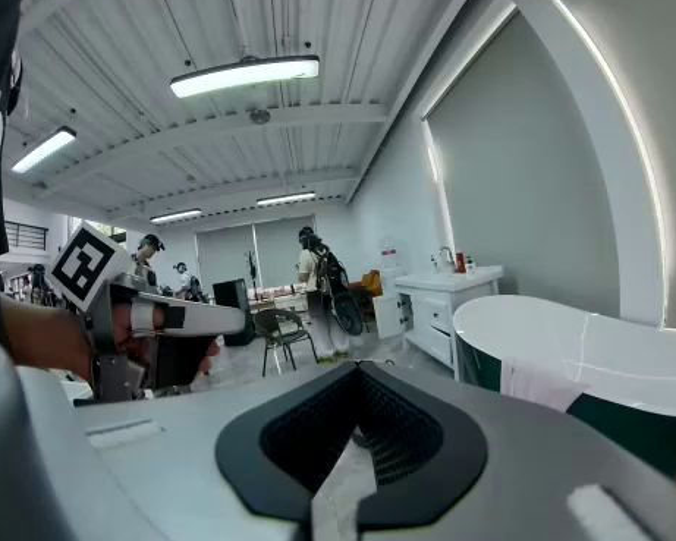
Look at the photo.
What's the distance to the cloth at (538, 381) from the camera position? Round it. Use a full sentence.
Answer:
From the viewpoint of this photo, the cloth at (538, 381) is 0.5 m away.
How far away does the spot at pixel (440, 291) sit from the point where this was shot? Round it. Use a full sentence.
Answer:
The spot at pixel (440, 291) lies at roughly 1.4 m from the camera.
How much more depth does the spot at pixel (220, 263) have than the spot at pixel (486, 115)? Round it. Use a full sentence.
Answer:
The camera's distance to the spot at pixel (220, 263) is greater than its distance to the spot at pixel (486, 115) by 3.1 m.
Find the distance between the spot at pixel (233, 226) and the camera. Round it. Use a full sentence.
Answer:
The range from the camera to the spot at pixel (233, 226) is 4.4 m.
Could you check which is nearer to the camera, the spot at pixel (160, 302) or the spot at pixel (403, 93)? Use a full sentence.
Answer:
Between the spot at pixel (160, 302) and the spot at pixel (403, 93), the one more in the foreground is the spot at pixel (160, 302).
What's the distance to the spot at pixel (431, 205) from the camera position? Round it. Use a full sentence.
Answer:
The spot at pixel (431, 205) lies at roughly 2.1 m from the camera.
Taking depth into account, what's the distance between the spot at pixel (233, 226) and the cloth at (538, 381)? Round it. Use a full sentence.
Answer:
The distance separating the spot at pixel (233, 226) and the cloth at (538, 381) is roughly 5.0 m.
